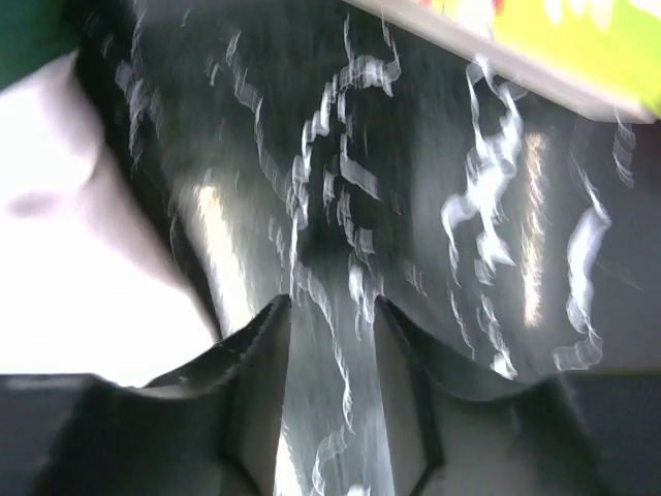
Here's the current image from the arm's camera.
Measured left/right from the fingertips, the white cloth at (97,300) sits 8 cm to the left.
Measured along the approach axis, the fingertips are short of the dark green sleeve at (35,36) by 3 cm.
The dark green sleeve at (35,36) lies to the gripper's left.
